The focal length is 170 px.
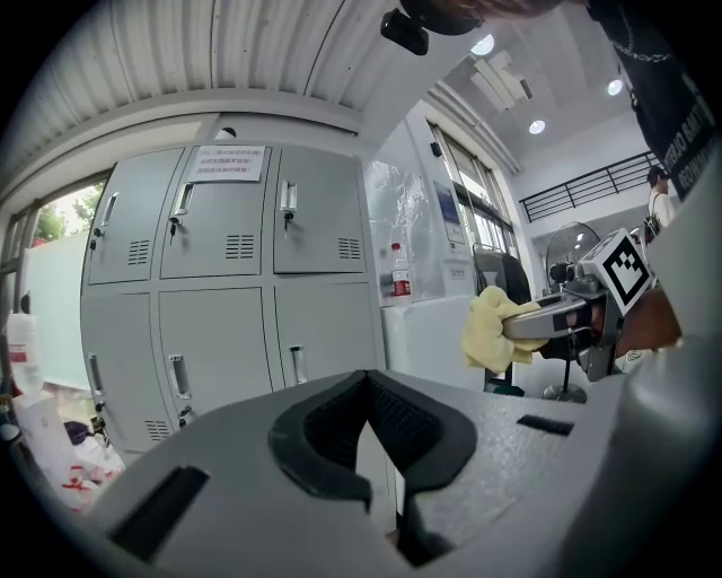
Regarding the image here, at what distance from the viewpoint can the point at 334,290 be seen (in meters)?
0.458

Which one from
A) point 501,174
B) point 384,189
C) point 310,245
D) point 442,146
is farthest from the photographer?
point 501,174

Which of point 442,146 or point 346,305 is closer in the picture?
point 346,305

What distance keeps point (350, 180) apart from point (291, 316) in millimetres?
481

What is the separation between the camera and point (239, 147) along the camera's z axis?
37.3 centimetres

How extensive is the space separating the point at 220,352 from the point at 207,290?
0.482ft

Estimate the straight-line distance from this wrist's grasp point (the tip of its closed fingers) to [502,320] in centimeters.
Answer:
17.4

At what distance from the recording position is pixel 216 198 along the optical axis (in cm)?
34.0

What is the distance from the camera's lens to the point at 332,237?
1.548 feet

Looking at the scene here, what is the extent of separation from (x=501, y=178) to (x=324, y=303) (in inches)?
248.89

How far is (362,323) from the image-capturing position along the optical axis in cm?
48.2

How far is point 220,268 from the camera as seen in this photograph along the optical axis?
1.103 ft

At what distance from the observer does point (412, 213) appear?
76.0 cm

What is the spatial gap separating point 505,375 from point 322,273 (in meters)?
1.679

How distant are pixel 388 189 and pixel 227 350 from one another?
2.755ft

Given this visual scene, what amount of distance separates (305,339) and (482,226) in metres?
3.555

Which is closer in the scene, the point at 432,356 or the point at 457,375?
the point at 432,356

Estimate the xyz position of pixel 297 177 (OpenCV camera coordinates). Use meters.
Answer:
(-0.194, -0.331, 0.446)

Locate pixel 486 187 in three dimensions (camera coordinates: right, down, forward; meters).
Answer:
(3.152, -2.502, 3.361)

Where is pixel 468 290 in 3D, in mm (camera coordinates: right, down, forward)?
(1094, 36, 1573)

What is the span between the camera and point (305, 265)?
0.424 meters

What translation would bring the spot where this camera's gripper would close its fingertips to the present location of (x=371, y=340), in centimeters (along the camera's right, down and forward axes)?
(2.2, 10.4, 37.8)

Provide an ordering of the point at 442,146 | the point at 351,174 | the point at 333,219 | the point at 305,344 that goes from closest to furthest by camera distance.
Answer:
the point at 305,344
the point at 333,219
the point at 351,174
the point at 442,146

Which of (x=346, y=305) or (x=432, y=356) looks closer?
(x=346, y=305)

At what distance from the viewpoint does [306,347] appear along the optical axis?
404 millimetres

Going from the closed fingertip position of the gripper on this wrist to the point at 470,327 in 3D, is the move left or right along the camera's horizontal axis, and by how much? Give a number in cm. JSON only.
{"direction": "right", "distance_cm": 11.9}

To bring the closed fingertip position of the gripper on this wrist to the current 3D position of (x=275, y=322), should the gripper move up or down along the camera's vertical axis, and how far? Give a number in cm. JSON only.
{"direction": "down", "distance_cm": 3.1}
